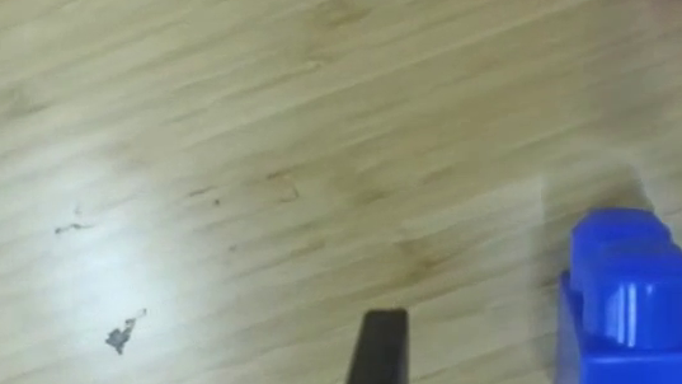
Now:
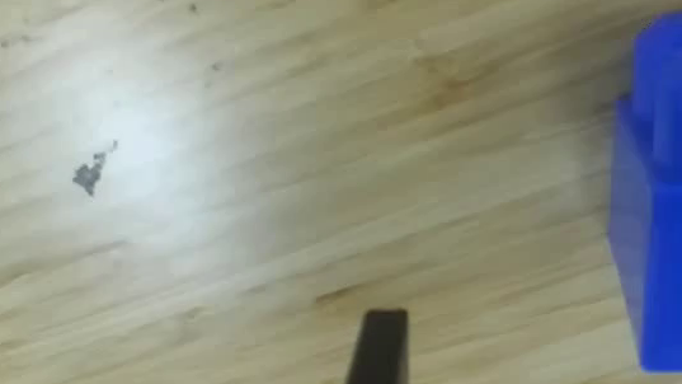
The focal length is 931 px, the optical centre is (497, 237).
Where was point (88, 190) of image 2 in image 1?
[118, 349]
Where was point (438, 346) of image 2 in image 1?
out of view
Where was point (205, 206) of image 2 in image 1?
[216, 363]
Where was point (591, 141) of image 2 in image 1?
[539, 309]
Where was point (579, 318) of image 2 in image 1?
out of view
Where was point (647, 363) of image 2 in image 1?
out of view
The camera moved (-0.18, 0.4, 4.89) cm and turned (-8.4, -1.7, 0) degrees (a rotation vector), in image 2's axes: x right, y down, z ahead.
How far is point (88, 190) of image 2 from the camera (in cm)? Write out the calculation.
Same point in image 1: (118, 349)
Lens distortion: small
Corrected for the turn = (118, 349) rotated by (8.4, 1.7, 0) degrees = (152, 211)
Shift in x = 152 − 88 = 64 px
Pixels from centre = 152 − 497 = -345 px
Depth = (focal length × move right − pixels from centre × move ahead) ÷ shift = (931 × (-0.18) − (-345) × 4.89) ÷ 64 = (-167.58 − (-1687.05)) ÷ 64 = 1519.47 ÷ 64 = 23.7 cm
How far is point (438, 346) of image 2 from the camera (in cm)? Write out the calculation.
Same point in image 1: out of view, so can't triangulate
Depth by eye ≈ 24.9 cm
